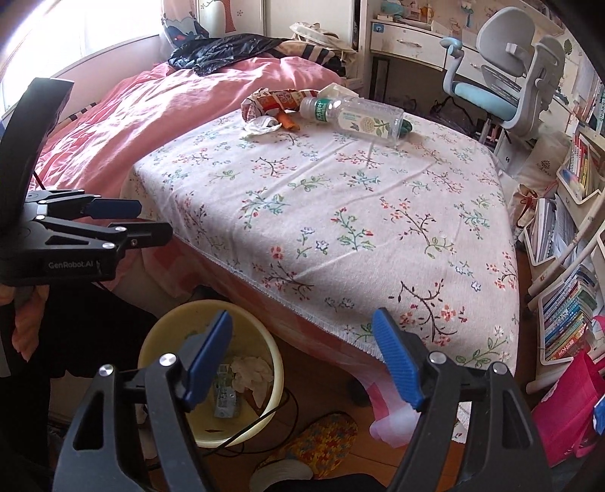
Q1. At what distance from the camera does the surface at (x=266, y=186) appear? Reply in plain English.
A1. It's about 216 millimetres away.

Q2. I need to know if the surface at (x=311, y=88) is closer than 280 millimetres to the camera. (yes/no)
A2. No

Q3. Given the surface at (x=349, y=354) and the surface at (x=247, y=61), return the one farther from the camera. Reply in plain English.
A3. The surface at (x=247, y=61) is deeper.

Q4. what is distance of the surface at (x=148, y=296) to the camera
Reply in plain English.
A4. About 380 millimetres.

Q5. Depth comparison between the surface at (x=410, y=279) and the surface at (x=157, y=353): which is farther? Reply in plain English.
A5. Looks like the surface at (x=157, y=353).

